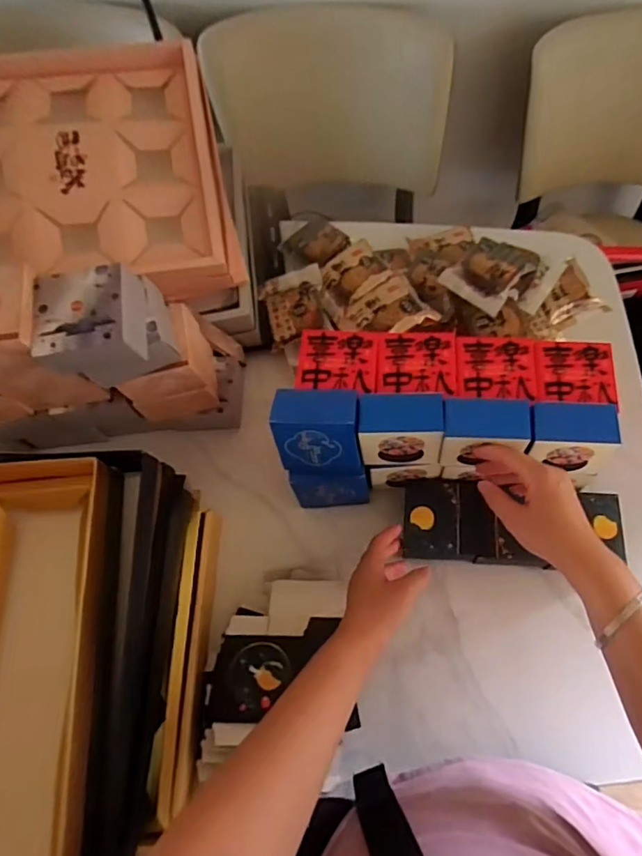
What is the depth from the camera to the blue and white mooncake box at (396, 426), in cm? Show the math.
Edge pixels: (357, 430), (444, 430)
Real size across the line of sight ≈ 9.3 cm
Apparent size = 444 − 357 = 87 px
Focal length ≈ 540 px
Distance from the camera = focal length × real size ÷ apparent size = 540 × 9.3 ÷ 87 = 57.7 cm
